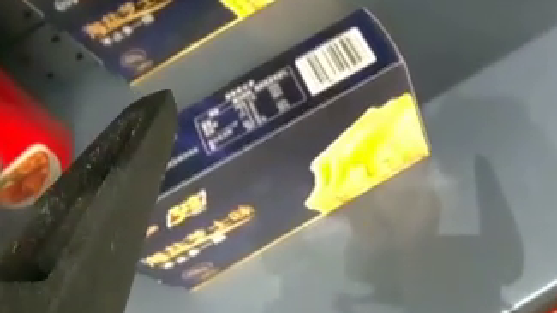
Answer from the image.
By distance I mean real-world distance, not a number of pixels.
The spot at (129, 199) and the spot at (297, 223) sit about twenty-two centimetres from each other.
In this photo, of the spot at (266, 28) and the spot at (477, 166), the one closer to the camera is the spot at (477, 166).
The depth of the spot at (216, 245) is twenty-nine centimetres.
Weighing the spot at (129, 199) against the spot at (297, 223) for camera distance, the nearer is the spot at (129, 199).
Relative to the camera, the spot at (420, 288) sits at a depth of twenty-nine centimetres.
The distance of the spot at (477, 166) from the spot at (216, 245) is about fifteen centimetres.
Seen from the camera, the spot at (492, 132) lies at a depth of thirty-one centimetres.
